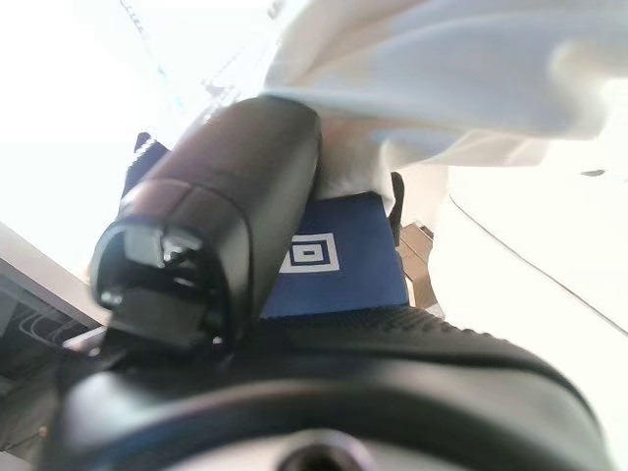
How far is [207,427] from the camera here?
0.138 ft

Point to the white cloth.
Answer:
[442,69]
